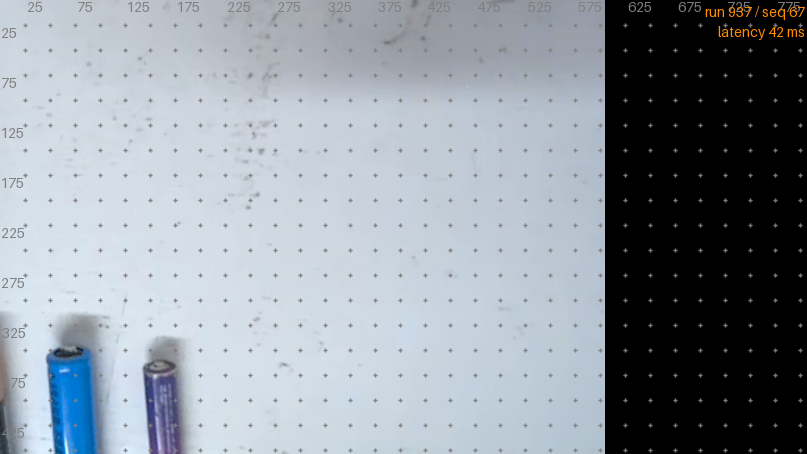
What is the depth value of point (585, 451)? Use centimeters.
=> 20.9 cm.
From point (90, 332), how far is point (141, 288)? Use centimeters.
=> 2.1 cm.
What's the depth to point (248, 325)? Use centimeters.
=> 18.7 cm.
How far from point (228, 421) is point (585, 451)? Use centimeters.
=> 10.1 cm.
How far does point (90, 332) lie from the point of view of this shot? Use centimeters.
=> 17.9 cm.
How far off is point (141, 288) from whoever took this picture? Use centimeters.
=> 18.0 cm.
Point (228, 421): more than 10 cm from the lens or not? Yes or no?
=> Yes.
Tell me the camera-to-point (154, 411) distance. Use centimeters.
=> 17.8 cm.
